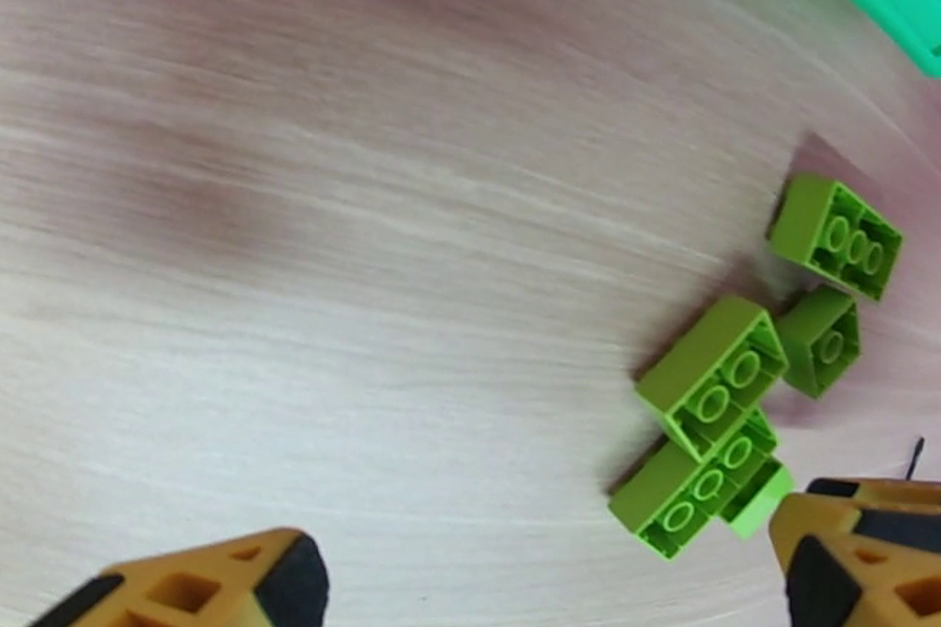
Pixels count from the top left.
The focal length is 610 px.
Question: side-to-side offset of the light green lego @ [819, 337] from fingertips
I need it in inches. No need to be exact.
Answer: right 4 inches

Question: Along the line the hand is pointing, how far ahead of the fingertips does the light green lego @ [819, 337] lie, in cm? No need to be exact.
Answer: approximately 11 centimetres

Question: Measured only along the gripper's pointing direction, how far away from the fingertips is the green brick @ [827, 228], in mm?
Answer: approximately 122 millimetres

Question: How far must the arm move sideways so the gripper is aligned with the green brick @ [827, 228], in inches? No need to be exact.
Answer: right 4 inches

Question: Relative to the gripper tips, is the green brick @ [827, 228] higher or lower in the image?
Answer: higher

